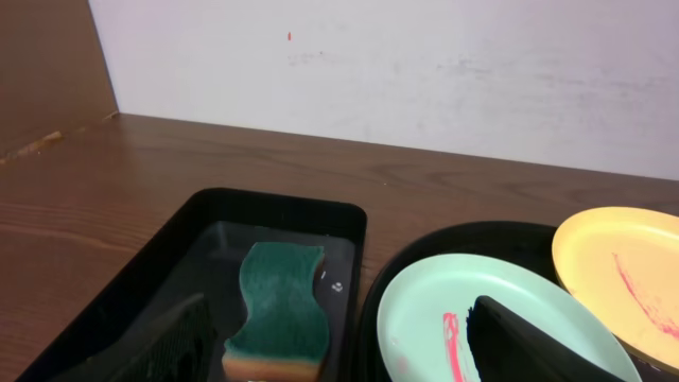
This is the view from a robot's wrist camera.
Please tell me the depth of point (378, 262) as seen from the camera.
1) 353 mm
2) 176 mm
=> 1
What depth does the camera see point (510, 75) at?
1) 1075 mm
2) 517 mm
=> 2
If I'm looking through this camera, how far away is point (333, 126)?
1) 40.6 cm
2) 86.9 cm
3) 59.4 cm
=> 3
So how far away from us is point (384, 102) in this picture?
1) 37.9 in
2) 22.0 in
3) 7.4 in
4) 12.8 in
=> 2
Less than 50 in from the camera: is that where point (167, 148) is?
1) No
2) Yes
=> 2
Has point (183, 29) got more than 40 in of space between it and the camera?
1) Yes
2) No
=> 2
